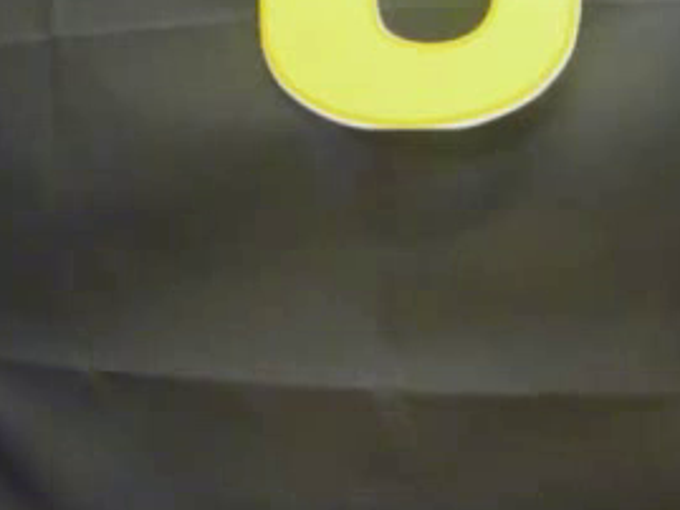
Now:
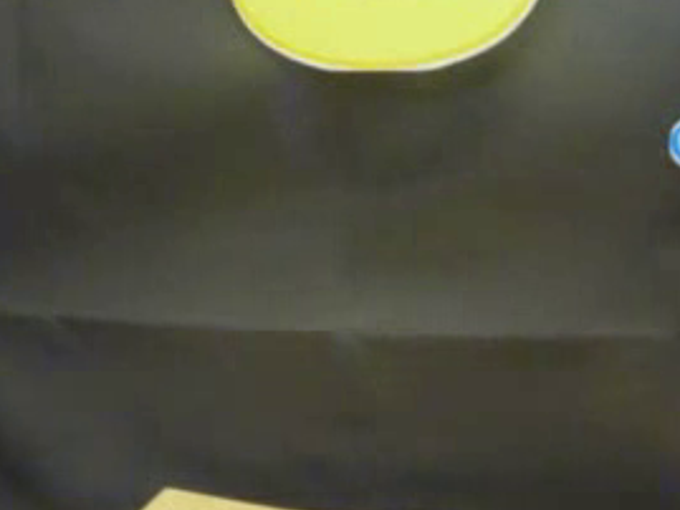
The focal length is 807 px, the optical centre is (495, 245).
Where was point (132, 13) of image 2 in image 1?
[167, 69]
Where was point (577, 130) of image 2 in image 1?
[614, 185]
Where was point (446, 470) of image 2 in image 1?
out of view
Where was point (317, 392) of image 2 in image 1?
[356, 445]
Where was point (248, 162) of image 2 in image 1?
[286, 218]
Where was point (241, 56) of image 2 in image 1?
[275, 113]
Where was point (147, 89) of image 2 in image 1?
[184, 145]
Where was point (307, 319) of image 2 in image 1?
[346, 373]
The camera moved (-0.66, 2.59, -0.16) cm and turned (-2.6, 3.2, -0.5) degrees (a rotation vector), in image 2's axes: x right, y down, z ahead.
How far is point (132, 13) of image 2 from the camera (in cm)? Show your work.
Same point in image 1: (167, 69)
Lens distortion: too large to triangulate
Estimated depth ≈ 74.8 cm
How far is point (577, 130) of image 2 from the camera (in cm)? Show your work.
Same point in image 1: (614, 185)
Lens distortion: too large to triangulate
Estimated depth ≈ 74.7 cm
